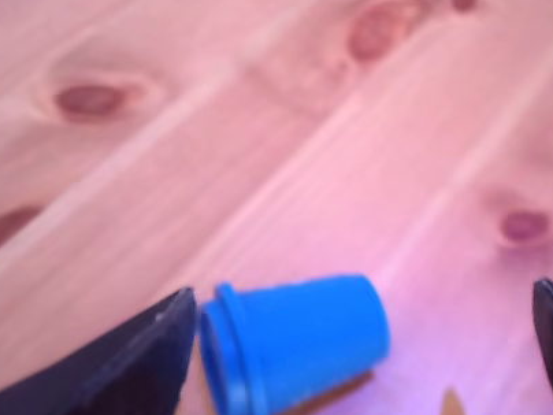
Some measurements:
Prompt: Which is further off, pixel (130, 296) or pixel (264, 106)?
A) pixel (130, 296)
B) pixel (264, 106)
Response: B

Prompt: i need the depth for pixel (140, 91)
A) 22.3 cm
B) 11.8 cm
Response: A

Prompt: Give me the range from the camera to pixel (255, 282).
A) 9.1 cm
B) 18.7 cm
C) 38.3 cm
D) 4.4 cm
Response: B

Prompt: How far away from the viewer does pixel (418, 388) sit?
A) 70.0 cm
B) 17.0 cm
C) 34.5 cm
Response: B

